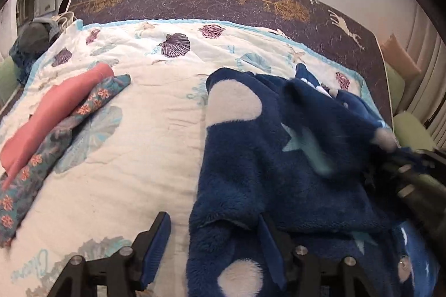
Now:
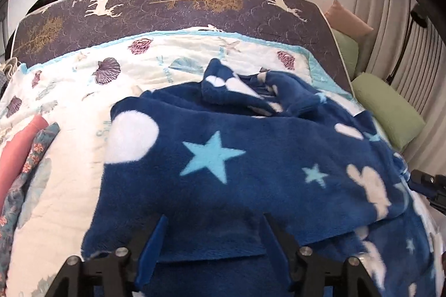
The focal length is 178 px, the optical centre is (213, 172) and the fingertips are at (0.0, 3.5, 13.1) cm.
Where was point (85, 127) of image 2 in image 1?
[164, 87]
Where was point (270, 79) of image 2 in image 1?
[342, 96]
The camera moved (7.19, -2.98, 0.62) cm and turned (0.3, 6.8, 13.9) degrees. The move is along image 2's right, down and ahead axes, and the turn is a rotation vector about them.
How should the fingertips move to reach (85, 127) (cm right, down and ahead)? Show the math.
Match in image 1: (164, 87)
Lens distortion: too large to triangulate
Depth ≈ 20.8 cm
Right of the camera ≈ -18.9 cm
Down from the camera ≈ -6.7 cm
From the fingertips = (right, down, depth) - fingertips = (-18.9, -6.7, 20.8) - (0.0, 3.5, 13.1) = (-18.9, -10.2, 7.7) cm
Between the fingers? no
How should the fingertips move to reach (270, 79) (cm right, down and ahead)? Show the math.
Match in image 1: (342, 96)
Lens distortion: too large to triangulate
Depth ≈ 26.9 cm
Right of the camera ≈ 10.0 cm
Down from the camera ≈ -16.3 cm
From the fingertips = (right, down, depth) - fingertips = (10.0, -16.3, 26.9) - (0.0, 3.5, 13.1) = (10.0, -19.8, 13.8) cm
Between the fingers? no
